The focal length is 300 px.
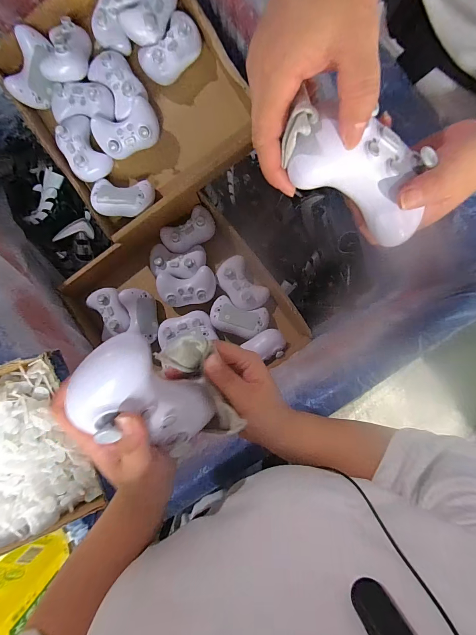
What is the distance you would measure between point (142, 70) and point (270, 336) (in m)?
0.536

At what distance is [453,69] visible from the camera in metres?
0.284

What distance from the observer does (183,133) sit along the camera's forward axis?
0.564 metres

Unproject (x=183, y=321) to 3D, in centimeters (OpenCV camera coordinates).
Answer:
(-10.6, 0.8, 58.5)

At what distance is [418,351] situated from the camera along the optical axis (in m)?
0.318

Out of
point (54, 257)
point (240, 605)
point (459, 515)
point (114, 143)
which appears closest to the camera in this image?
point (240, 605)

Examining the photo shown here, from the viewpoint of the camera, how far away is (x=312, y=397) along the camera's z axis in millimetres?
345

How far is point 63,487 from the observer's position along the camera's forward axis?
0.347 metres

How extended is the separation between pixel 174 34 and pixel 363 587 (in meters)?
0.744

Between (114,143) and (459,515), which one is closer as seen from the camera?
(459,515)

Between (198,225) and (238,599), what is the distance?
556mm

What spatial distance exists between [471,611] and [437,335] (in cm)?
24.3

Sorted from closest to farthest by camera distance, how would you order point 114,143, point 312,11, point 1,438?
point 312,11 → point 1,438 → point 114,143

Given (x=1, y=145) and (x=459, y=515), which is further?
(x=1, y=145)

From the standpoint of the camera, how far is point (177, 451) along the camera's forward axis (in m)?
0.228

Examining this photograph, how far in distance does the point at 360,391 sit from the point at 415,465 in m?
0.086

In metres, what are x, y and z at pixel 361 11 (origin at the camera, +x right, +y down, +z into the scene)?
(0.063, -0.155, 0.152)

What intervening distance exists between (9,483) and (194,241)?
464mm

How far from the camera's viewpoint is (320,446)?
27.2cm

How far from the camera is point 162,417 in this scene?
8.30 inches

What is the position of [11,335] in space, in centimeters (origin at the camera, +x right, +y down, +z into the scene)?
(-31.8, 2.6, 42.2)

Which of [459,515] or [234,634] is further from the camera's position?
[459,515]

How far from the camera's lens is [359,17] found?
0.153 metres
